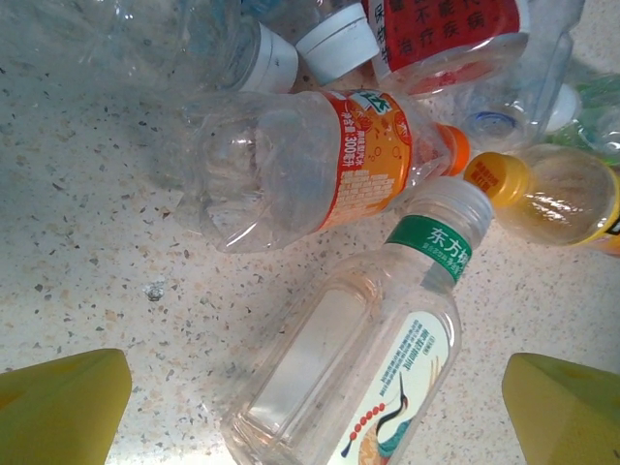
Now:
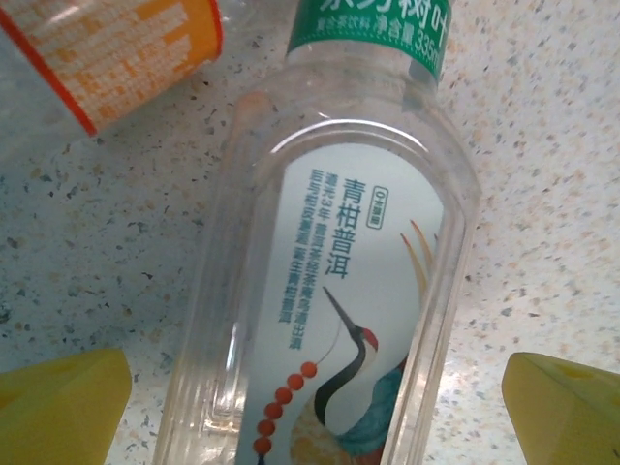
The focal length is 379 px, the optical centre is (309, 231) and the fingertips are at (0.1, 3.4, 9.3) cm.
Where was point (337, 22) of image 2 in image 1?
[433, 250]
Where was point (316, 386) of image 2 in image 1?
[381, 416]
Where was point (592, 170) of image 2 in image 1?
[474, 350]
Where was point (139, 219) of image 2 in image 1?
[261, 274]
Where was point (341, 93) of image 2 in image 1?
[431, 287]
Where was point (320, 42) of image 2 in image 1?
[422, 253]
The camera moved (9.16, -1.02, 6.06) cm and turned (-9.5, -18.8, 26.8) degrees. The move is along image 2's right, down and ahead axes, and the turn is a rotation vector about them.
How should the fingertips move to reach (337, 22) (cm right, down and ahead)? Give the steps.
Match in image 1: (433, 250)
Lens distortion: small
Corrected for the turn = (433, 250) rotated by (9.5, 18.8, -26.8) degrees = (571, 83)
Disparity in x = 571 - 337 = 234 px
Pixels from centre = 571 - 309 = 262 px
Depth = (focal length * move right - pixels from centre * move ahead) / disparity = (379 * 9.16 - 262 * 6.06) / 234 = (3471.64 - 1587.72) / 234 = 1883.92 / 234 = 8.1 cm
Right of the camera = (x - centre x) * depth / focal length = (337 - 309) * 8.1 / 379 = 0.6 cm
Down from the camera = (y - centre y) * depth / focal length = (22 - 231) * 8.1 / 379 = -4.5 cm
From the fingertips = (right, down, depth) - fingertips = (0.6, -4.5, 8.1) - (0.1, 3.4, 9.3) = (0.5, -7.9, -1.2) cm
Between the fingers? no
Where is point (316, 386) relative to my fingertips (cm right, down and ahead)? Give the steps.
Match in image 1: (381, 416)
Lens distortion: small
Corrected for the turn = (381, 416) rotated by (9.5, 18.8, -26.8) degrees = (584, 281)
Disparity in x = 584 - 316 = 268 px
Pixels from centre = 584 - 309 = 275 px
Depth = (focal length * move right - pixels from centre * move ahead) / disparity = (379 * 9.16 - 275 * 6.06) / 268 = (3471.64 - 1666.5) / 268 = 1805.14 / 268 = 6.7 cm
Right of the camera = (x - centre x) * depth / focal length = (316 - 309) * 6.7 / 379 = 0.1 cm
Down from the camera = (y - centre y) * depth / focal length = (386 - 231) * 6.7 / 379 = 2.7 cm
From the fingertips = (right, down, depth) - fingertips = (0.1, 2.7, 6.7) - (0.1, 3.4, 9.3) = (0.0, -0.7, -2.6) cm
Between the fingers? maybe
